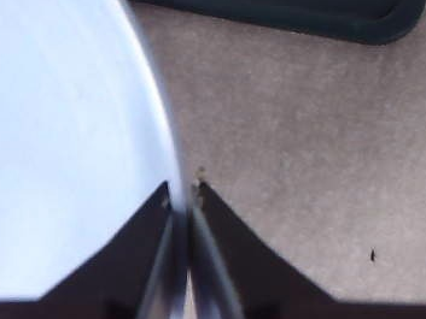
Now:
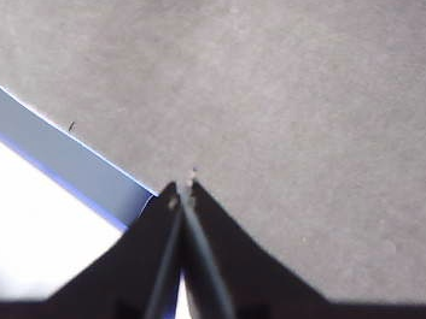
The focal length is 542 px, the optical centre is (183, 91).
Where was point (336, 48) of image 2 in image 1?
hidden
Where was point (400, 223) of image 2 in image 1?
hidden
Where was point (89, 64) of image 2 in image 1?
out of view
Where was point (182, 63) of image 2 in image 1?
out of view
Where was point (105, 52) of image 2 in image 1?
out of view
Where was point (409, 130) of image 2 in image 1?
hidden
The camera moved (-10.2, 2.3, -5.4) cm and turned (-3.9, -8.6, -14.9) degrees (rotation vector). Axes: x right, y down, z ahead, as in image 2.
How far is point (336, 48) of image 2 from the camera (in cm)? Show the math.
Same point in image 1: hidden, so can't triangulate
Depth: about 39.4 cm
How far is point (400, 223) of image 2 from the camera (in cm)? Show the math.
Same point in image 1: hidden, so can't triangulate
Depth: about 35.4 cm
